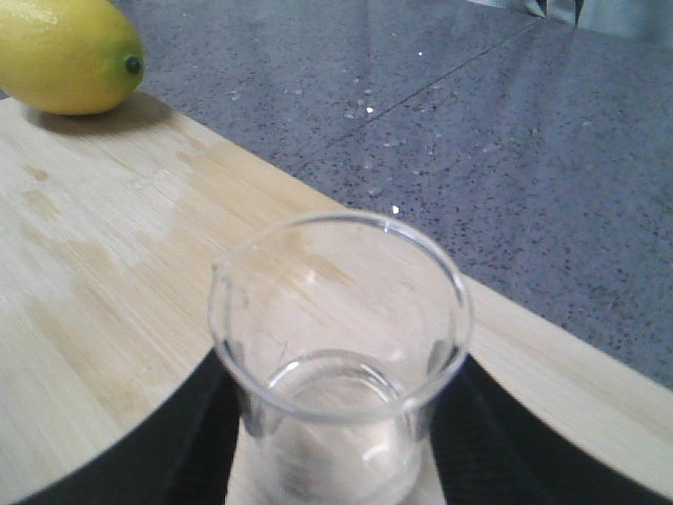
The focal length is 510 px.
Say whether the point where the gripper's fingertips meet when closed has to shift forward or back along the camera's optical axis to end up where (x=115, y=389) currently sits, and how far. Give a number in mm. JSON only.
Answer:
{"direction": "forward", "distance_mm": 32}

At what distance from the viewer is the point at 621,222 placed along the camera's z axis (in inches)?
9.25

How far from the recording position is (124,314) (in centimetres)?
17.2

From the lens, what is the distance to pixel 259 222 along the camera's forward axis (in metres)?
0.21

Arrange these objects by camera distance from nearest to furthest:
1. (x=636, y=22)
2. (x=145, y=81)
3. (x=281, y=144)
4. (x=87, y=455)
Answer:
(x=87, y=455) < (x=281, y=144) < (x=145, y=81) < (x=636, y=22)

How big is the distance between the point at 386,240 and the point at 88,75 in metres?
0.19

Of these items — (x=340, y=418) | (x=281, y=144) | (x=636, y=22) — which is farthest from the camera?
(x=636, y=22)

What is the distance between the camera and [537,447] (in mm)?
75

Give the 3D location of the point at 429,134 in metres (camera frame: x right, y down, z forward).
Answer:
(0.052, -0.062, 0.299)

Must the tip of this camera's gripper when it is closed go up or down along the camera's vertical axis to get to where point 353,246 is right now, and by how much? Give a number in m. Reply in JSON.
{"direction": "up", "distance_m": 0.031}

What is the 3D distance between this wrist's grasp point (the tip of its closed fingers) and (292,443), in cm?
2.5

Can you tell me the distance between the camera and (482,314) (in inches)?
6.65

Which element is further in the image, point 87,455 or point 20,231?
point 20,231

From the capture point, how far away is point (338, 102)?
330mm

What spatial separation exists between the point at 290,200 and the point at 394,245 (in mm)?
108

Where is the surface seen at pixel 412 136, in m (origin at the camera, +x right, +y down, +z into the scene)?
(0.041, -0.061, 0.297)

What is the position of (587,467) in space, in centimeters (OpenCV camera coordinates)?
(3.3, 3.0, 7.0)

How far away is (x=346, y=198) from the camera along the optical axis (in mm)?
250

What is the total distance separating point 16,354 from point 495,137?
251mm

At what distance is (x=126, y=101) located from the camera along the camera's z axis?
28.7 centimetres

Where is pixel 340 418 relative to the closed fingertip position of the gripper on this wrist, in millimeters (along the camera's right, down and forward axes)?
(-1, -2, -31)

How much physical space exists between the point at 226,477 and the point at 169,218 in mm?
132

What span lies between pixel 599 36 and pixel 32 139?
1.357ft

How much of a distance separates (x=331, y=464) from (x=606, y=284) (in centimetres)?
13.9

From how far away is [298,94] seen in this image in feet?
1.11

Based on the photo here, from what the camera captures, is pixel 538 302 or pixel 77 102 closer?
pixel 538 302

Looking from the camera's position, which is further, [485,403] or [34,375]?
[34,375]
